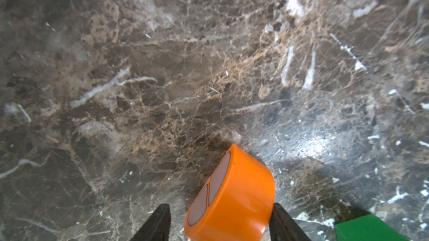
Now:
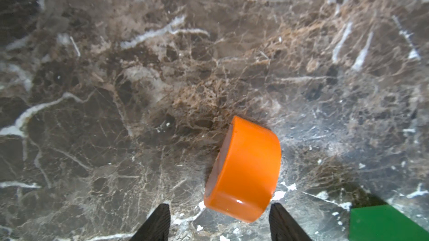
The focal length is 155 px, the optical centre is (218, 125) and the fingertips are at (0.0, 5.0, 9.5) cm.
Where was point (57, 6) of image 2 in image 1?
[1, 77]
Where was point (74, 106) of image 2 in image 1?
[32, 171]
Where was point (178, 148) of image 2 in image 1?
[146, 195]
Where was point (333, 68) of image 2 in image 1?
[284, 91]
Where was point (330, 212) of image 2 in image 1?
[315, 232]
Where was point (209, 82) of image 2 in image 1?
[165, 124]
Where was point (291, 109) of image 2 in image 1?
[252, 137]
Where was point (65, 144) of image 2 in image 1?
[27, 211]
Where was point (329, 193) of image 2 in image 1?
[309, 213]
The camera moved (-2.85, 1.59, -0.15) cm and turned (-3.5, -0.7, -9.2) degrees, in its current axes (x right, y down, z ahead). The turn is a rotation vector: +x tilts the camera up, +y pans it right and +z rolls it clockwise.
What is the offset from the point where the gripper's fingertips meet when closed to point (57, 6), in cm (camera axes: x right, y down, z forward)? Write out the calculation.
Match in image 1: (1, 77)
Lens distortion: small
With the camera's turn undone = (1, 77) rotated by (3.5, 0.7, 9.2) degrees = (12, 33)
Disparity in x = 12 − 57 = -45 px
Pixels from centre = 12 − 218 = -206 px
Depth = (focal length × move right − pixels from centre × move ahead) ÷ disparity = (155 × (-2.85) − (-206) × (-0.15)) ÷ (-45) = (-441.75 − 30.9) ÷ (-45) = -472.65 ÷ (-45) = 10.5 cm
Right of the camera ≈ -11.0 cm
Down from the camera ≈ -7.6 cm
Offset = (right, down, depth) − fingertips = (-11.0, -7.6, 10.5) − (0.0, 5.0, 9.5) = (-11.0, -12.6, 1.0) cm
Between the fingers? no
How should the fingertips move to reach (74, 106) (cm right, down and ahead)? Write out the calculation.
Match in image 1: (32, 171)
Lens distortion: small
With the camera's turn undone = (32, 171) rotated by (3.5, 0.7, 9.2) degrees = (34, 131)
Disparity in x = 34 − 74 = -40 px
Pixels from centre = 34 − 218 = -184 px
Depth = (focal length × move right − pixels from centre × move ahead) ÷ disparity = (155 × (-2.85) − (-184) × (-0.15)) ÷ (-40) = (-441.75 − 27.6) ÷ (-40) = -469.35 ÷ (-40) = 11.7 cm
Right of the camera = (x − centre x) × depth ÷ focal length = (74 − 218) × 11.7 ÷ 155 = -10.9 cm
Down from the camera = (y − centre y) × depth ÷ focal length = (106 − 125) × 11.7 ÷ 155 = -1.4 cm
Offset = (right, down, depth) − fingertips = (-10.9, -1.4, 11.7) − (0.0, 5.0, 9.5) = (-10.9, -6.4, 2.2) cm
Between the fingers? no
